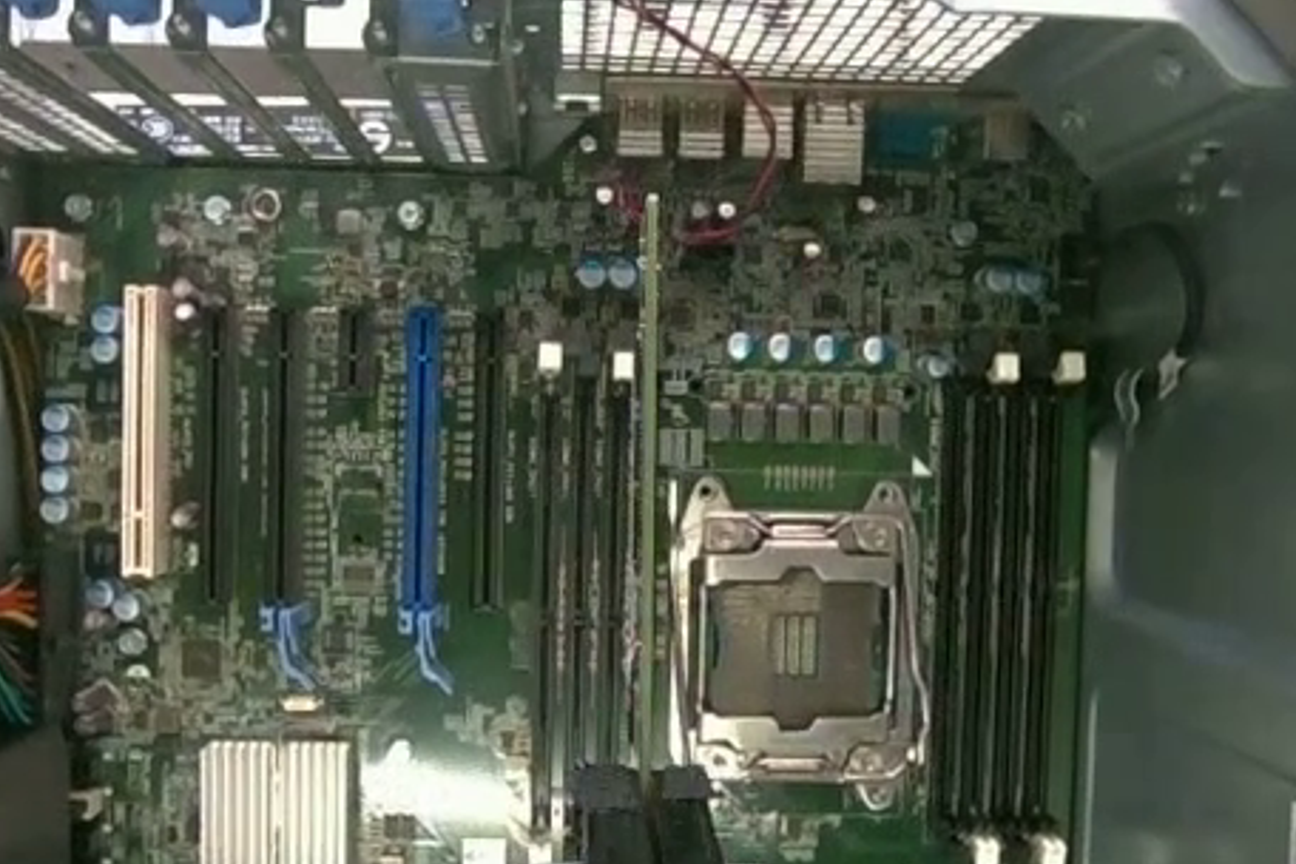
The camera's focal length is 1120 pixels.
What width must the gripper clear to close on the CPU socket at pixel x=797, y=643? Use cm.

Roughly 7.4 centimetres

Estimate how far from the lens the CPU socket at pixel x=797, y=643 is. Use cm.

Roughly 34.7 centimetres

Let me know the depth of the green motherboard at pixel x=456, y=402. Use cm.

Roughly 34.3 centimetres

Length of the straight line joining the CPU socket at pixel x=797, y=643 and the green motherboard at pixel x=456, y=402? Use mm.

Roughly 129 millimetres

